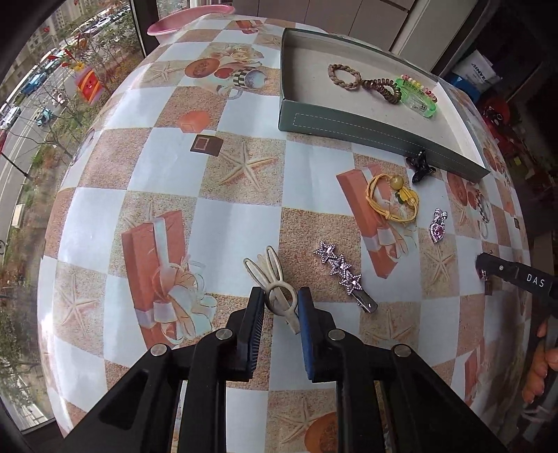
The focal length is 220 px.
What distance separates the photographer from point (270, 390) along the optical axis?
0.399 feet

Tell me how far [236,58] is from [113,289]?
28.9cm

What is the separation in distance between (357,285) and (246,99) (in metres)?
0.199

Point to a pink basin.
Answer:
(189,19)

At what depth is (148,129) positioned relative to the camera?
0.152 metres

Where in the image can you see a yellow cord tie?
(392, 196)

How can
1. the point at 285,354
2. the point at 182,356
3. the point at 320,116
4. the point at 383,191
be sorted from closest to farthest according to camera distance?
the point at 182,356 → the point at 285,354 → the point at 320,116 → the point at 383,191

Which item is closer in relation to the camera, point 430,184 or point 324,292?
point 324,292

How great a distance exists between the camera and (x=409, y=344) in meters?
0.142

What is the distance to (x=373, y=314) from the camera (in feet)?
0.477

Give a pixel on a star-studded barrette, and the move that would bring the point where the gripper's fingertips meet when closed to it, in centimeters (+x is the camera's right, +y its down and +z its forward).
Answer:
[344, 274], offset (4.3, -1.0, 1.2)

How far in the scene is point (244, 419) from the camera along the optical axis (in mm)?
112

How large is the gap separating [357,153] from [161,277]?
19.4 cm

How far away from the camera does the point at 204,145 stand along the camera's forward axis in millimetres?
160

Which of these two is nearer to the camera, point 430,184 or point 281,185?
point 281,185

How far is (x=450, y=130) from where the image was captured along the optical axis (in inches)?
9.14

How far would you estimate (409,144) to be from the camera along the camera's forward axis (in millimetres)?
171

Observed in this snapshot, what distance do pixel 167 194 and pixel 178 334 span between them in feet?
0.331

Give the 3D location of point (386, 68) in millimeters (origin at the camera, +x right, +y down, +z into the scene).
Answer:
(177, -287, 245)

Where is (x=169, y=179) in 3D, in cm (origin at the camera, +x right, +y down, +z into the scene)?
(-8.7, -4.6, 14.6)

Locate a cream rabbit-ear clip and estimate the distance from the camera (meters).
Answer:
(276, 287), 0.134 meters
